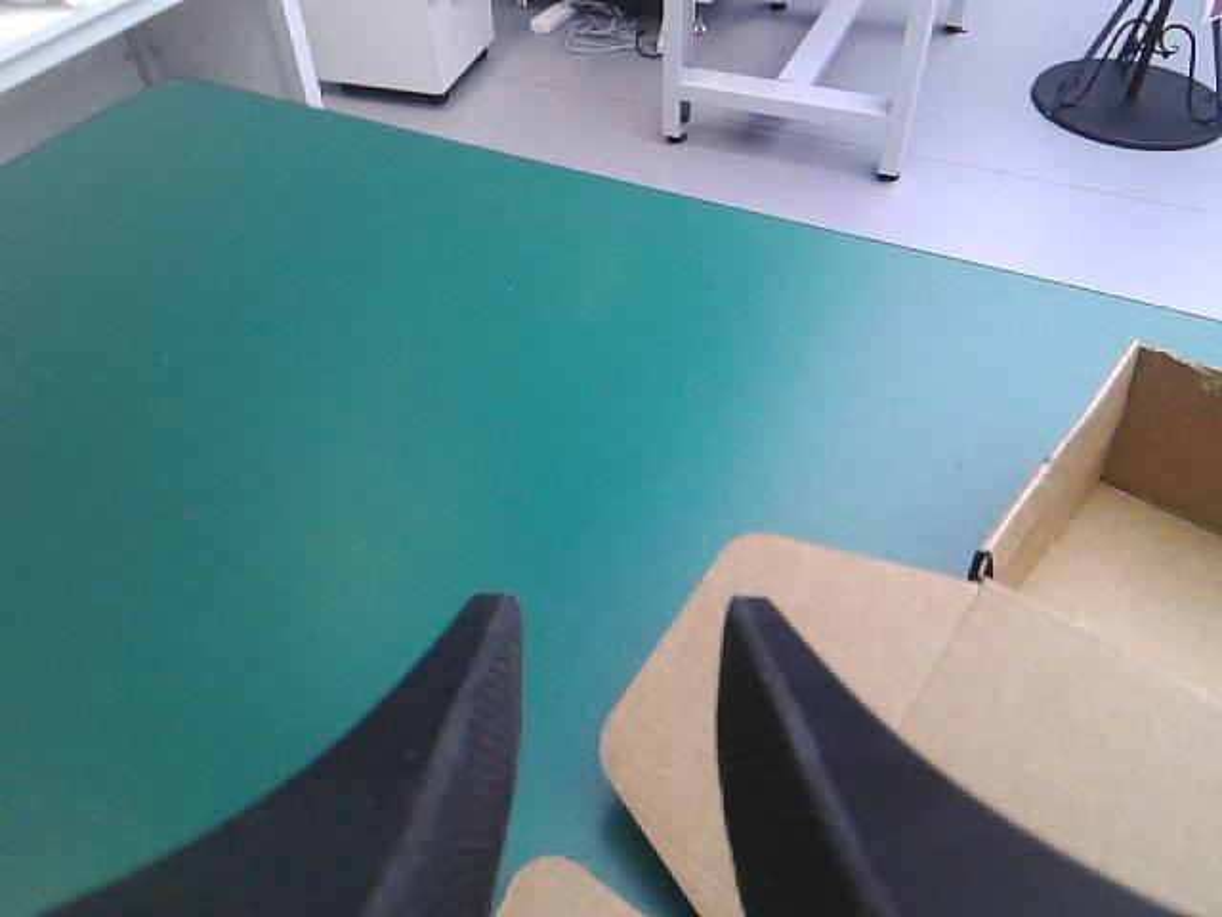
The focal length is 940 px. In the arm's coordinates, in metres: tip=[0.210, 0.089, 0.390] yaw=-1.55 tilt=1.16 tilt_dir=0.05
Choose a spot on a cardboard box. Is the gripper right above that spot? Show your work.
Cardboard box: at (1072, 707)
Going straight down, the gripper lands: below the image
Gap right in the image ~ 0.199 m
Gap up in the image ~ 0.159 m
Image right, in the arm's axes = (cos(yaw), sin(yaw)) = (cos(-1.55), sin(-1.55)) = (0.021, -1.000)
Image up, in the arm's axes = (-sin(yaw), cos(yaw)) = (1.000, 0.021)
Move = gap right * image right + gap up * image up = 0.199 * (0.021, -1.000) + 0.159 * (1.000, 0.021) = (0.163, -0.196) m
New position = tip + move = (0.210, 0.089) + (0.163, -0.196) = (0.373, -0.107) m
Length of the move = sqrt(0.163**2 + (-0.196)**2) = 0.255 m
Lined up (within 0.02 m)? 0.255 >= 0.02, so no
